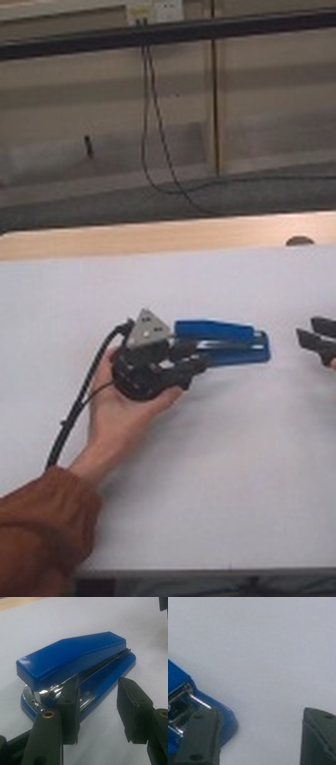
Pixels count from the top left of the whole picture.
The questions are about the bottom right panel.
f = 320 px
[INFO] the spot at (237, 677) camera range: 8.7 inches
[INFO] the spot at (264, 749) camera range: 6.7 inches
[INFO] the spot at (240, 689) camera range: 8.4 inches
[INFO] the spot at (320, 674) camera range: 8.6 inches
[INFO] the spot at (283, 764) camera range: 6.4 inches
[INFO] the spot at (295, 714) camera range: 7.5 inches
